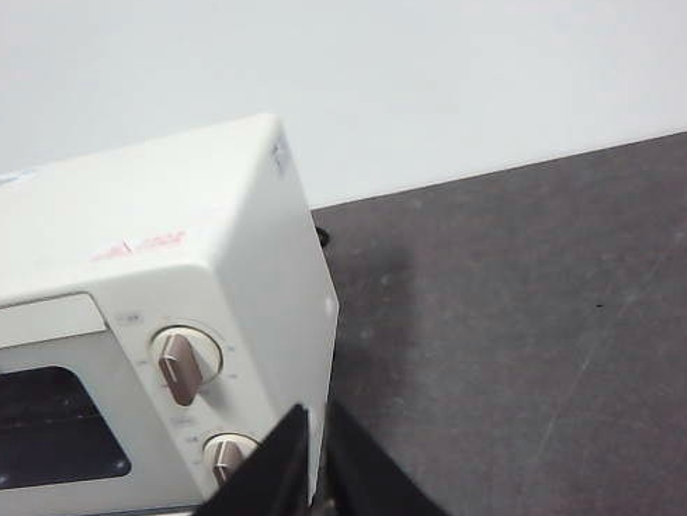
Please tell me whether the spot at pixel (672, 232) or the spot at pixel (502, 411) is farther from the camera. Return JSON. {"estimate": "spot at pixel (672, 232)"}
Which is the far one, the spot at pixel (200, 175) or the spot at pixel (483, 114)? Return JSON. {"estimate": "spot at pixel (483, 114)"}
Looking at this photo, what's the depth of the spot at pixel (399, 210), in centimetres? Return JSON. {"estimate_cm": 74.4}
Where along the depth axis is the spot at pixel (443, 218), counting from the camera, in centimetres? Return JSON. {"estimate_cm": 70.0}
Report the depth value at the spot at pixel (215, 332). Report lengths in centimetres. Return JSON. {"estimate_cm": 30.3}
Could you work out the distance between the spot at pixel (215, 332) and the spot at pixel (672, 232), in centimetres? Return JSON. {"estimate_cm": 44.6}
